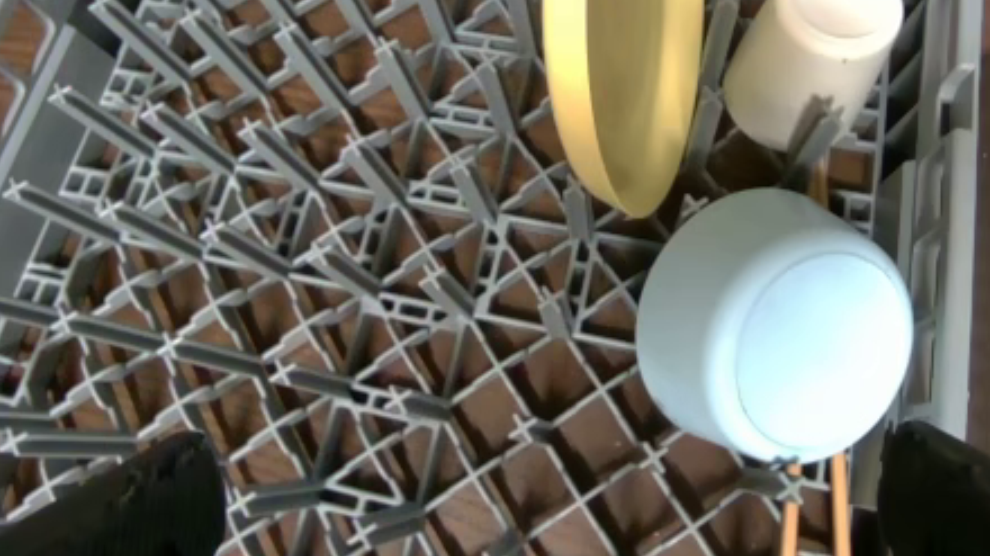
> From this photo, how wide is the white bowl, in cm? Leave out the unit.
10.8
